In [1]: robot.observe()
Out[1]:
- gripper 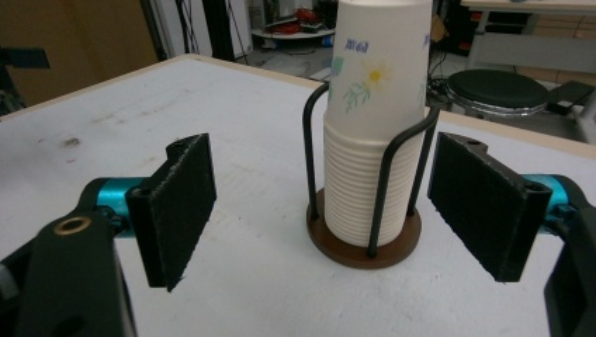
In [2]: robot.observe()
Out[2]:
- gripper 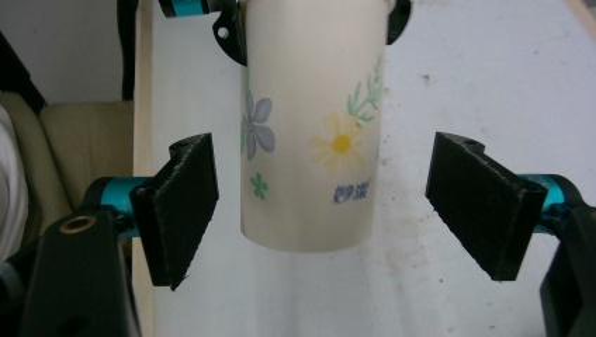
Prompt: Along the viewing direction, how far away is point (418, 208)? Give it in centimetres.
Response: about 24.6 centimetres

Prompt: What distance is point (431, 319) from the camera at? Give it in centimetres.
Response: about 21.2 centimetres

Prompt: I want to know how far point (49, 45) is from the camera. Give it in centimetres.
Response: about 101.0 centimetres

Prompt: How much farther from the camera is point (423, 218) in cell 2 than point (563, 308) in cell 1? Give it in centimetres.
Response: 17.7 centimetres

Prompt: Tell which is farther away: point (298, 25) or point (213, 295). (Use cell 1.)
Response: point (298, 25)

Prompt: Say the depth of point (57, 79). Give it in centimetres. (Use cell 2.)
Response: about 96.5 centimetres

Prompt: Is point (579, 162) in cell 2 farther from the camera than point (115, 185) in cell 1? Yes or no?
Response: yes

